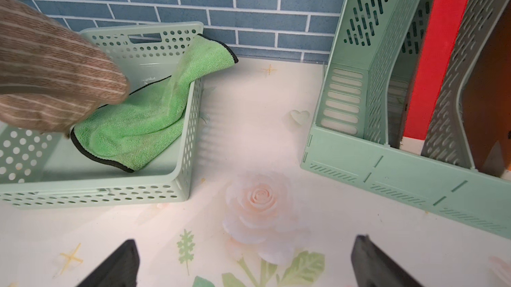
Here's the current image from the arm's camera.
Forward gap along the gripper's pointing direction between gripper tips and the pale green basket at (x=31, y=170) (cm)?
20.1
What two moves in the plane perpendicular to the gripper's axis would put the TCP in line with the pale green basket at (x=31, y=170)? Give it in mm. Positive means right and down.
[-306, 130]
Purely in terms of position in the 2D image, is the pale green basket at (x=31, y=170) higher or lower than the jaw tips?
higher
